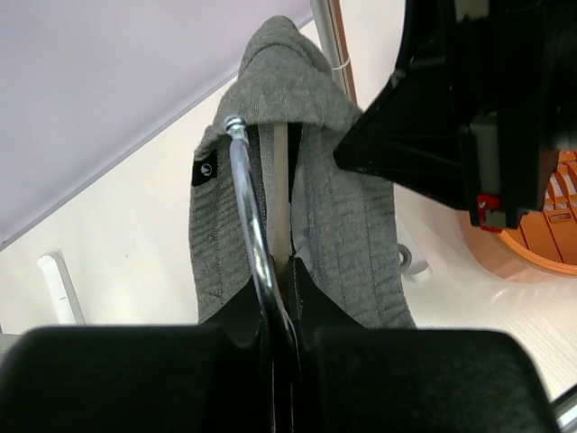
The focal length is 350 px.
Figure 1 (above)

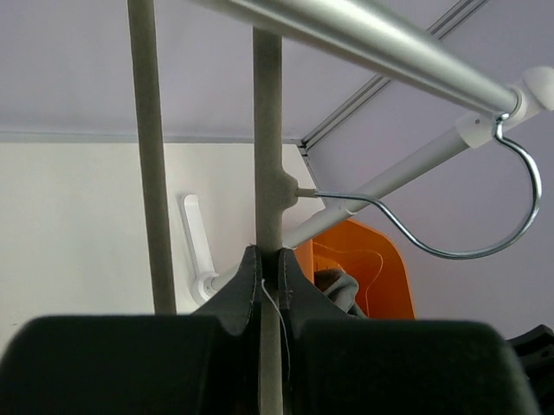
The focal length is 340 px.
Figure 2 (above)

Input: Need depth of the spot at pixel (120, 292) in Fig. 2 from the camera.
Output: The camera is 51.4 cm from the spot at pixel (120, 292) in Fig. 2.
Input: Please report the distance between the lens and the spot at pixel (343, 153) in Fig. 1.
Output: That's 18.5 cm.
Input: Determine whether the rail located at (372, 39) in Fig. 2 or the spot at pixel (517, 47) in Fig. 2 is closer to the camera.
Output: The rail located at (372, 39) in Fig. 2 is closest.
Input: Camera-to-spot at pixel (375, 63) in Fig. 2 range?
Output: 12.0 cm.
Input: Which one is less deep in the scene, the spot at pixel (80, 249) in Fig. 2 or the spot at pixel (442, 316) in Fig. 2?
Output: the spot at pixel (80, 249) in Fig. 2
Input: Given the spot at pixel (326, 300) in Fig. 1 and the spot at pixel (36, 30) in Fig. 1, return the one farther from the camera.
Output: The spot at pixel (36, 30) in Fig. 1 is the more distant one.
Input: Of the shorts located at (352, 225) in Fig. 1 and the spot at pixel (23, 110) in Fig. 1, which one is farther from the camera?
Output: The spot at pixel (23, 110) in Fig. 1, I'd say.
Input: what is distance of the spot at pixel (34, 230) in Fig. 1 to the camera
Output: Depth: 67.5 cm.
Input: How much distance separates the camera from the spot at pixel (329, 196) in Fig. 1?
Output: The depth is 19.6 cm.
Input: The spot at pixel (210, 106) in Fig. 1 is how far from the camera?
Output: Close to 67.2 cm.
